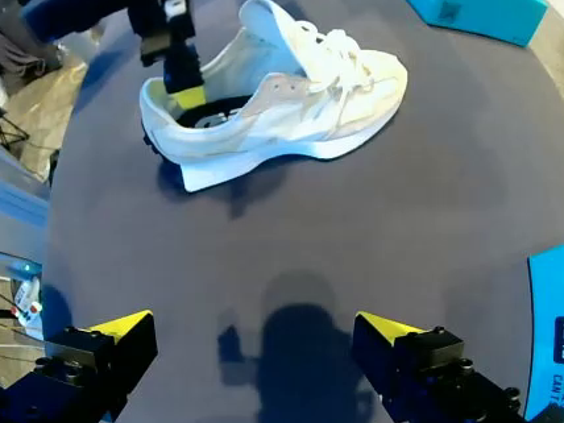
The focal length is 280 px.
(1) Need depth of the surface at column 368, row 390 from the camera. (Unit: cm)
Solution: 22.1 cm.
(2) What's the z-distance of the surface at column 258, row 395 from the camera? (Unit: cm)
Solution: 22.6 cm.
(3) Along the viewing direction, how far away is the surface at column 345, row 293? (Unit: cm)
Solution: 25.2 cm.
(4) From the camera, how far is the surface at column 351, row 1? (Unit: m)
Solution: 0.387 m.
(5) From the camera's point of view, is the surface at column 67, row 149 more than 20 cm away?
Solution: Yes.
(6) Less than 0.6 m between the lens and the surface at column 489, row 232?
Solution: Yes.
